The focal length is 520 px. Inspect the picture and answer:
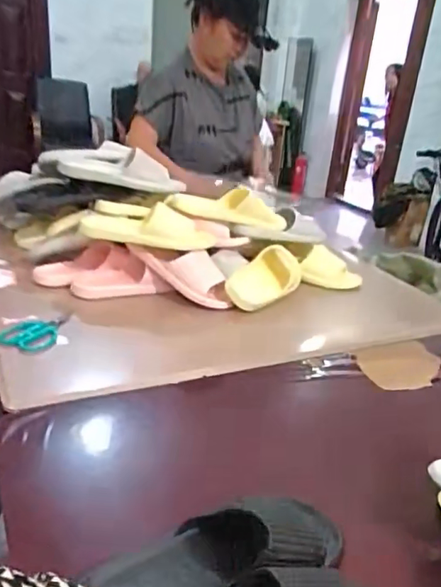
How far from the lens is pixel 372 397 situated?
32.51 inches

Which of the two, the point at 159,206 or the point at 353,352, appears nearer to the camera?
the point at 353,352

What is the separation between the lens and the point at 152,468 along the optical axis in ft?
2.453

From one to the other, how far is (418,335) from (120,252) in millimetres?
666

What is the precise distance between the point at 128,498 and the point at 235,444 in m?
0.170

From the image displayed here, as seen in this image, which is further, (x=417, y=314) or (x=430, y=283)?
(x=430, y=283)

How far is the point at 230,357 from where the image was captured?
0.981 meters

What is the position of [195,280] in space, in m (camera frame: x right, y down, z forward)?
(-0.050, -0.026, 1.060)

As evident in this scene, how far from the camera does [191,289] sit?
1.061 meters

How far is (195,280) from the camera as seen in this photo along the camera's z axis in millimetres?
1060

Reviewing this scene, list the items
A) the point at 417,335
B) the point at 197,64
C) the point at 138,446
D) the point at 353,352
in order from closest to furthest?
the point at 138,446 < the point at 353,352 < the point at 417,335 < the point at 197,64

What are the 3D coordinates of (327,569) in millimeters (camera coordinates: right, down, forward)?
(94, 245, 440)

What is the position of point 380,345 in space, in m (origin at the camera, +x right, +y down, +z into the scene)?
(0.310, 0.102, 0.988)

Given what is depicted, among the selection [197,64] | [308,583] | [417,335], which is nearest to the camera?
[308,583]

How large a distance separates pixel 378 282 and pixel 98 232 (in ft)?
2.211

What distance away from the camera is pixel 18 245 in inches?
50.49

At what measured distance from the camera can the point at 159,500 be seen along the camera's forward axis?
73.9 centimetres

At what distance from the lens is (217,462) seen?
75.4 centimetres

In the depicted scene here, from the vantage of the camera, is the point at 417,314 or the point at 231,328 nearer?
the point at 231,328

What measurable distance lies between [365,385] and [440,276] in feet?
3.889

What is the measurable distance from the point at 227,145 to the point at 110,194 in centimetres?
72.6

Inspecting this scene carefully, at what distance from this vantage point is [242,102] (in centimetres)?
193.0

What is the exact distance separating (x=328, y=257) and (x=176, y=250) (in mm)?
422
